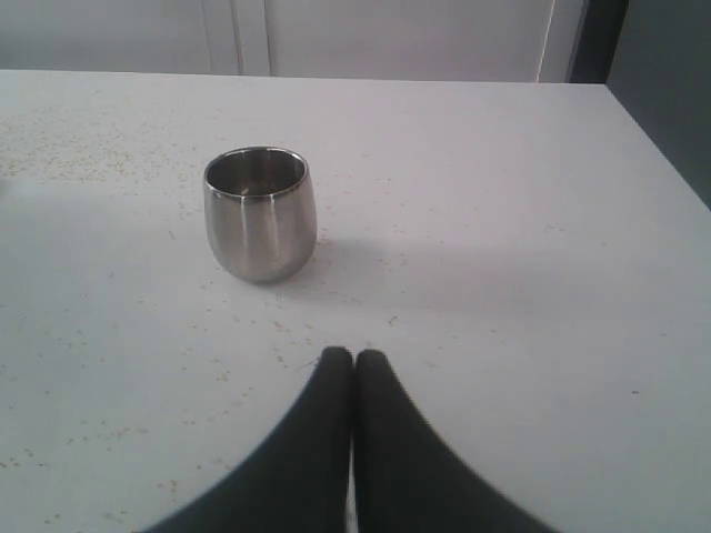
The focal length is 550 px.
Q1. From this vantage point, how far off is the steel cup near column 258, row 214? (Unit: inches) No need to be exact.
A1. Estimated at 14 inches.

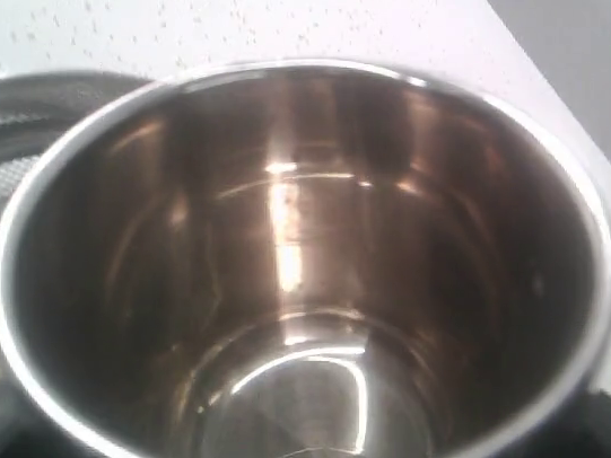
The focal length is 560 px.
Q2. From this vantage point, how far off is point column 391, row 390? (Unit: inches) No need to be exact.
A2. Estimated at 6 inches.

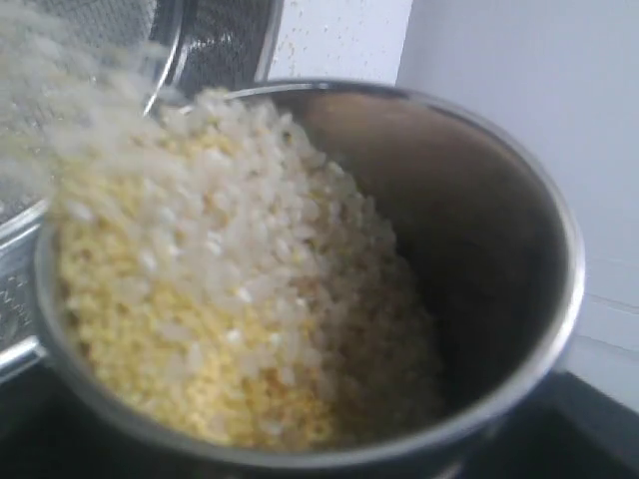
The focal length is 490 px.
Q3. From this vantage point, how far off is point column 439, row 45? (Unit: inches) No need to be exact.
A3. Estimated at 30 inches.

